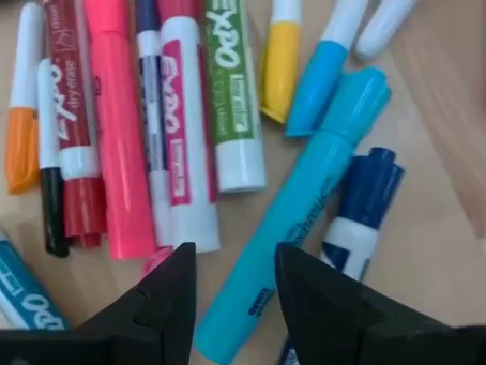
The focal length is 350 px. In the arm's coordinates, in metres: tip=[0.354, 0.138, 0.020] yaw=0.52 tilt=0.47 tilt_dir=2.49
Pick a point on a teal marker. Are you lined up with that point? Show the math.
Teal marker: pixel (293, 214)
Where the gripper would land: (241, 249)
Gap right in the image ≈ 0.019 m
Gap up in the image ≈ 0.013 m
Image right, in the arm's axes = (cos(yaw), sin(yaw)) = (cos(0.52), sin(0.52)) = (0.868, 0.497)
Image up, in the arm's axes = (-sin(yaw), cos(yaw)) = (-0.497, 0.868)
Move = gap right * image right + gap up * image up = 0.019 * (0.868, 0.497) + 0.013 * (-0.497, 0.868) = (0.010, 0.021) m
Goal = tip + move = (0.354, 0.138) + (0.010, 0.021) = (0.364, 0.159) m
Length of the move = sqrt(0.010^2 + 0.021^2) = 0.023 m
Lined up (within 0.02 m)? 0.023 >= 0.02, so no
